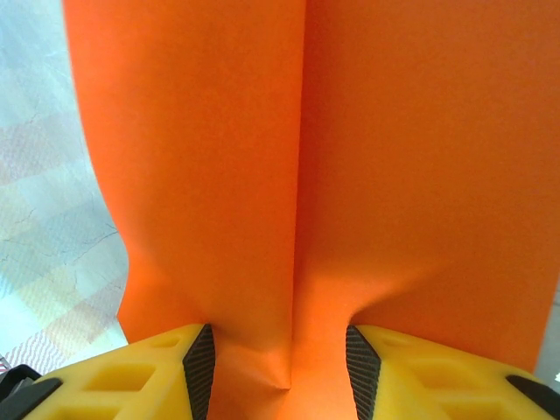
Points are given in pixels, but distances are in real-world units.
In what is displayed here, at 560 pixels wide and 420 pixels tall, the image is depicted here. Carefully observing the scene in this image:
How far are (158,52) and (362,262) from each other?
0.066m

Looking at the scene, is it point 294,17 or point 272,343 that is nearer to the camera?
point 294,17

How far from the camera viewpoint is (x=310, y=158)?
0.074m

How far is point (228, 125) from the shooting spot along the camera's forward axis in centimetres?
7.6

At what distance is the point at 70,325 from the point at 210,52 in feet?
0.801

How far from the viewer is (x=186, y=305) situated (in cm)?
9.5

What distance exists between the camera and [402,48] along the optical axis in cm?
5.8

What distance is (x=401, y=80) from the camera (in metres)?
0.061

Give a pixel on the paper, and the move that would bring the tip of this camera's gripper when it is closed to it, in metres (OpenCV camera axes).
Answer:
[219,131], offset (-0.014, -0.053, -0.015)

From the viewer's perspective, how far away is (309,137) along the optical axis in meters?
0.072

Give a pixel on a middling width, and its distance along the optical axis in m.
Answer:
[280,337], 0.094 m

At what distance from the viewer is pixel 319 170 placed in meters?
0.074

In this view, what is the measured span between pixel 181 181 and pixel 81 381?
46 millimetres

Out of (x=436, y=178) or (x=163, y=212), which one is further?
(x=163, y=212)

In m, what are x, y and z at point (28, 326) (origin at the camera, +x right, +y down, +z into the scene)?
(-0.236, 0.110, 0.325)

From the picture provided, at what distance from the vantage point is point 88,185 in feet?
0.437

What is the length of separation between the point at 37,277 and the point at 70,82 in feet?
0.584

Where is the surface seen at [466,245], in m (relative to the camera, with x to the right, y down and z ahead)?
(0.037, 0.007, 0.067)

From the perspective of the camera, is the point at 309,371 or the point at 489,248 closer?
the point at 489,248
